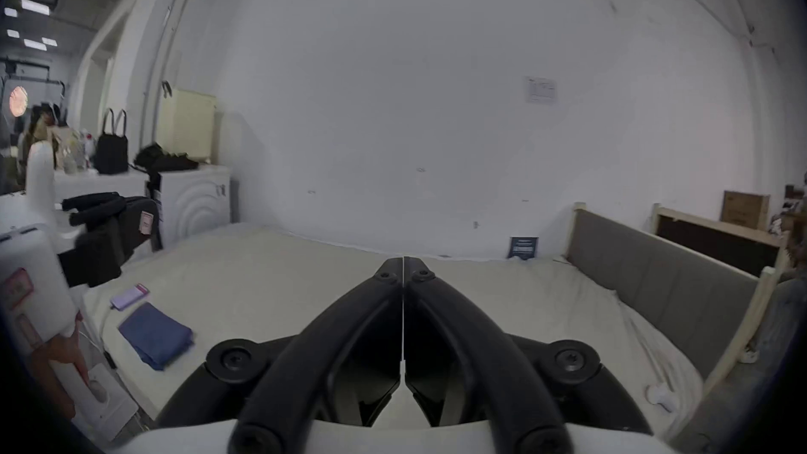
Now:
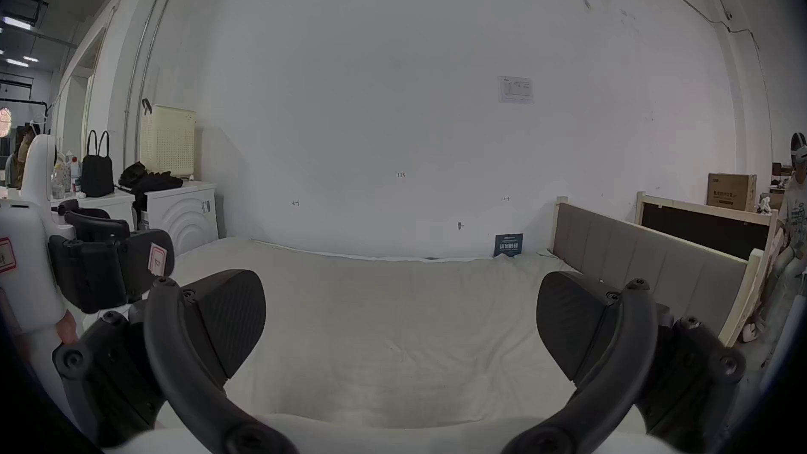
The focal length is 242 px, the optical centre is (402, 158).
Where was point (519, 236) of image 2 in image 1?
[534, 240]
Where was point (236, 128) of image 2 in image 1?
[256, 114]
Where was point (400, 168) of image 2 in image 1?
[420, 163]
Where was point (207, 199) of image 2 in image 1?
[222, 183]
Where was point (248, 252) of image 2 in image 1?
[258, 237]
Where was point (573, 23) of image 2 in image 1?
[599, 27]
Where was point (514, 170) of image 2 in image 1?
[534, 173]
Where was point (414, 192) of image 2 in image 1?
[432, 188]
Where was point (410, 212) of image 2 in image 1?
[427, 208]
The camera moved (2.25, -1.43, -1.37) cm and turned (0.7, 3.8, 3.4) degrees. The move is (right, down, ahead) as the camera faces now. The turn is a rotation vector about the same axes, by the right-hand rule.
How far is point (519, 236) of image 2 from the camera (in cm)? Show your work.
In image 1: (534, 240)
Lens distortion: too large to triangulate
Estimated depth ≈ 130.9 cm
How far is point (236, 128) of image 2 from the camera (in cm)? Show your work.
In image 1: (256, 114)
Lens distortion: too large to triangulate
Estimated depth ≈ 143.3 cm
